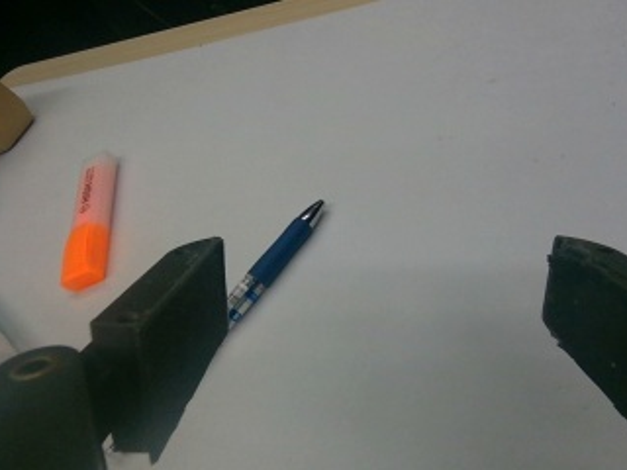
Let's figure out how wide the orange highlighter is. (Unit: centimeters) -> 2.6cm
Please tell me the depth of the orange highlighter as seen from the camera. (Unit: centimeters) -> 25.7cm
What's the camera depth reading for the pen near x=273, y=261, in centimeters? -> 20.9cm
